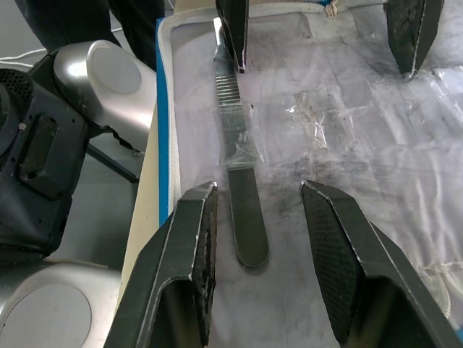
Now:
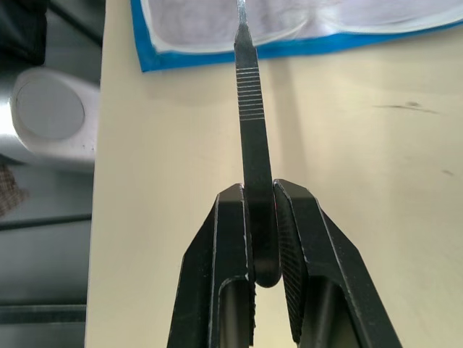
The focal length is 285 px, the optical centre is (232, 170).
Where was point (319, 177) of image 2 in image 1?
out of view
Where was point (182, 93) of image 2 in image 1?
out of view
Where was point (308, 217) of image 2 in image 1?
on the gripper
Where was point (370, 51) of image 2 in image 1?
out of view
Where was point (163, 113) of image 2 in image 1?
out of view
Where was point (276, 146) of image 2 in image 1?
out of view
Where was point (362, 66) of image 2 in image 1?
out of view
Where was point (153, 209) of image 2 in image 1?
out of view
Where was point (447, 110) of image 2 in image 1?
out of view
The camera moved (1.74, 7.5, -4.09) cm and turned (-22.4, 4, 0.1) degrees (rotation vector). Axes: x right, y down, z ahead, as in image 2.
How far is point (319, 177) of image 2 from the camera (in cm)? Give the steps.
In image 1: out of view, so can't triangulate
Depth by eye ~ 14.3 cm
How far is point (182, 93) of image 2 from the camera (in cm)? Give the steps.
In image 1: out of view, so can't triangulate
Depth by eye ~ 14.3 cm
